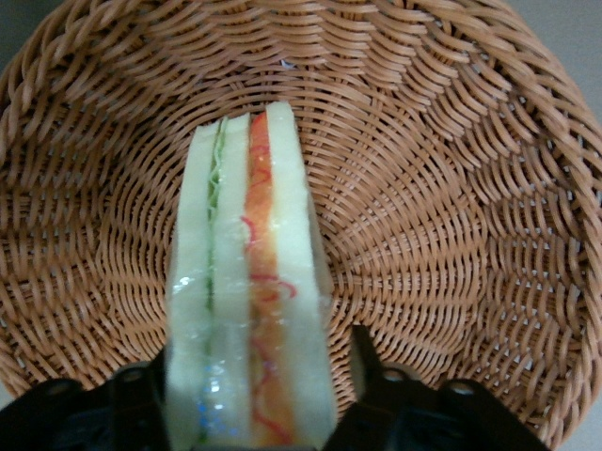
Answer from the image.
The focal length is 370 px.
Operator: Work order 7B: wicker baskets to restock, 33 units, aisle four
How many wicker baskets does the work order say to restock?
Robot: 33 units
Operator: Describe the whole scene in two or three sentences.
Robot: A sandwich in clear plastic wrap is held between the black jaws of a gripper, above a round brown wicker basket. The sandwich has pale bread with a green filling and an orange-red filling. A plain grey surface shows at the corners of the view.
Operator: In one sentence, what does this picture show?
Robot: It shows a black gripper holding a plastic-wrapped sandwich over a brown wicker basket.
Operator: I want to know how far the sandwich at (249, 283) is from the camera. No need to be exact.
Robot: 12 cm
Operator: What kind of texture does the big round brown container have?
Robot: A woven wicker texture
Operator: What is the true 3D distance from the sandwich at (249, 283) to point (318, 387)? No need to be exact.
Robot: 4 cm
